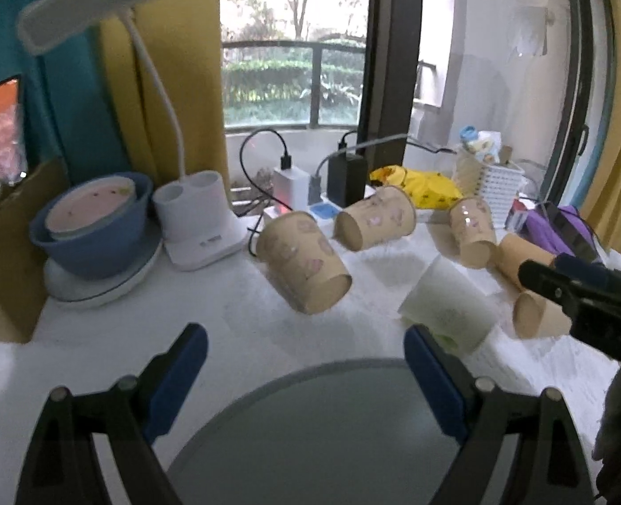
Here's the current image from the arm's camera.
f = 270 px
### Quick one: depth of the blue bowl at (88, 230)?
~0.190 m

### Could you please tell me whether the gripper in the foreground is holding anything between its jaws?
No, it isn't.

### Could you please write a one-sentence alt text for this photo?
A robot gripper reaches over a white-covered table where paper cups lie on their sides near a window.

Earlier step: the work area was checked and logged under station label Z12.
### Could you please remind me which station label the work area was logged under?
Station label Z12.

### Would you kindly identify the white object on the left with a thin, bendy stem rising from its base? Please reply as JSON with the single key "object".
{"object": "desk lamp"}

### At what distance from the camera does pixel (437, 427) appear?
~0.164 m

